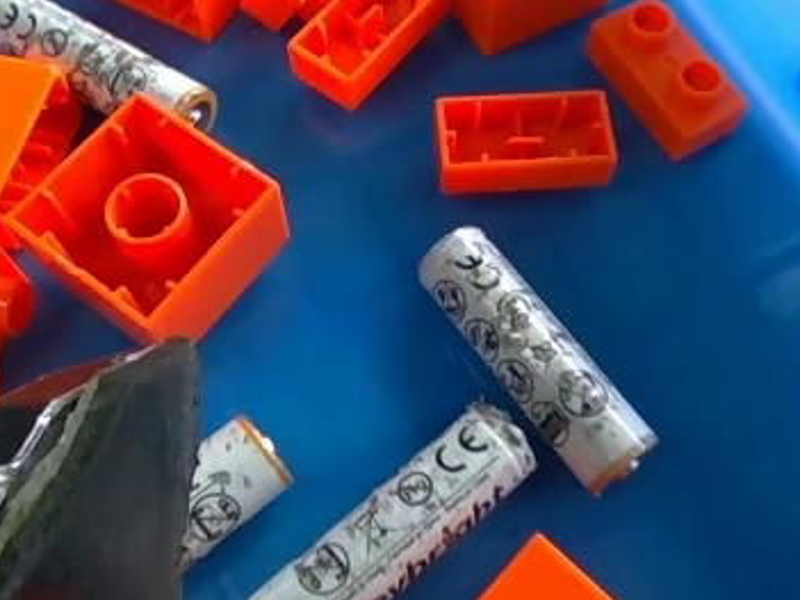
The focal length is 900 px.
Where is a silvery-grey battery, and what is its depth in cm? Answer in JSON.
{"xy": [541, 363], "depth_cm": 14.0}
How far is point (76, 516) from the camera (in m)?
0.067
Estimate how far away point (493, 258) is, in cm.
14.6
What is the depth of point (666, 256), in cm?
15.8
